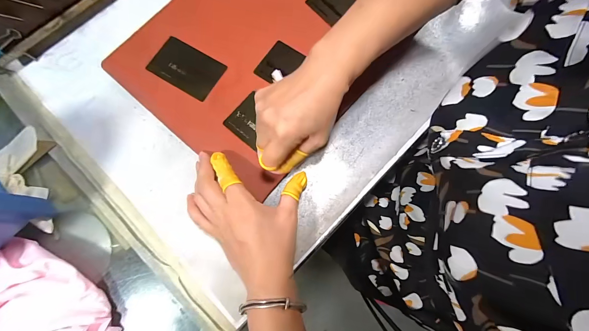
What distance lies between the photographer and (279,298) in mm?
230

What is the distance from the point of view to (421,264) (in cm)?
31.3

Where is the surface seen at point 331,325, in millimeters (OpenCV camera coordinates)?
(138, 593, 1009)

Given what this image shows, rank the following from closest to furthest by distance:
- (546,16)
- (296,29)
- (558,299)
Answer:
(558,299) → (546,16) → (296,29)

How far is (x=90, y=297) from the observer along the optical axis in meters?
0.27

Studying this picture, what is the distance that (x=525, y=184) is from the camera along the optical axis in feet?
0.45

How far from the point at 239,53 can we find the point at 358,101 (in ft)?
0.52

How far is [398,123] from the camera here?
1.024 feet

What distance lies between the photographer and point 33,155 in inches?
12.11

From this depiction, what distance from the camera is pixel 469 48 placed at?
332mm

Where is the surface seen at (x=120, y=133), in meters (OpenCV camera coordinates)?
(-0.202, -0.038, 0.317)

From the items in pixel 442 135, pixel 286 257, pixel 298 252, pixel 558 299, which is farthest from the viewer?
pixel 298 252

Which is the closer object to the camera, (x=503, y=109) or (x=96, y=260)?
(x=503, y=109)

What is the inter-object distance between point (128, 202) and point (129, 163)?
45mm

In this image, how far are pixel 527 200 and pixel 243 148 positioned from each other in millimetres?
241

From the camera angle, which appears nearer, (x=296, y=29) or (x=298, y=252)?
(x=298, y=252)

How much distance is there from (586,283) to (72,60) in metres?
0.49

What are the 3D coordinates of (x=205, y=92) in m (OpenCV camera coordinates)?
(-0.103, -0.085, 0.318)

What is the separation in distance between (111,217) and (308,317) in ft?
3.02

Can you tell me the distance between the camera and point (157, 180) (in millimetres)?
305

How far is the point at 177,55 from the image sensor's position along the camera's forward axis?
0.33 m

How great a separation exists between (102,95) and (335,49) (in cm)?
27.9

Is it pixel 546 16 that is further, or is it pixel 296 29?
pixel 296 29
